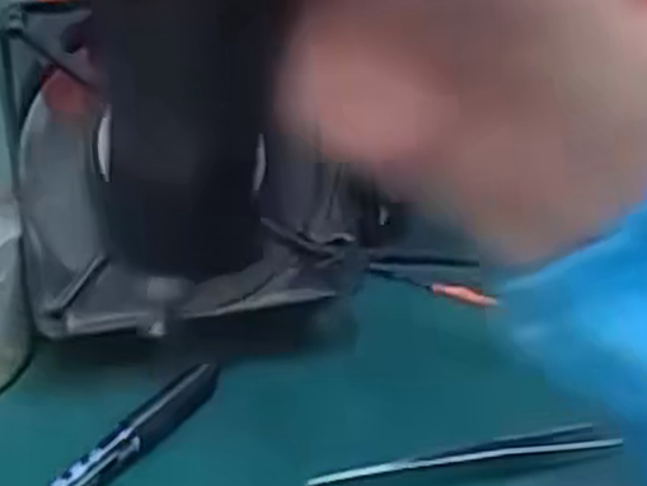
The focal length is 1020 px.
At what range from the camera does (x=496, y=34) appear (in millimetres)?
177

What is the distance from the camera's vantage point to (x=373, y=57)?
0.184 m

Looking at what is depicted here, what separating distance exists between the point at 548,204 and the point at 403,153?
30mm

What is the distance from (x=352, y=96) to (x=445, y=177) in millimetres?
25

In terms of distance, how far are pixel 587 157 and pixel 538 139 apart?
0.011 meters

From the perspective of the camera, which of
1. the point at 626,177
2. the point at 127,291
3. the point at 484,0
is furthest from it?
the point at 127,291

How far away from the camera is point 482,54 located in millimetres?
179

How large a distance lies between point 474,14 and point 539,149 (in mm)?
31

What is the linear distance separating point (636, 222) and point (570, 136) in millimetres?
23

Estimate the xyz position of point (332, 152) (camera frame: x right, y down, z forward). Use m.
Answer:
(0.002, -0.018, 0.201)

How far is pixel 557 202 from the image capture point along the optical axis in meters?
0.201

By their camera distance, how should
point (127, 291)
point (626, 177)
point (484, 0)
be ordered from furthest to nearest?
point (127, 291), point (626, 177), point (484, 0)

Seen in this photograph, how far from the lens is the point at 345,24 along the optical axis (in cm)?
18.2

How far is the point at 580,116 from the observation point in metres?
0.189

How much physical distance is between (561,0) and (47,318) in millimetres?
226

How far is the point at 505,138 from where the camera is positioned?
192 mm

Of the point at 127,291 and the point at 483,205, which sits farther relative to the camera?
the point at 127,291

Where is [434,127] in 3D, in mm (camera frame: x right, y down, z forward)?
(20, -21, 191)

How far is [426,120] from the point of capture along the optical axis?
19.0 cm

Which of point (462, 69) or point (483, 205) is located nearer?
point (462, 69)

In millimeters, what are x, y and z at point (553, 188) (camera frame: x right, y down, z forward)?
(44, -10, 199)

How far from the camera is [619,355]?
0.708 ft
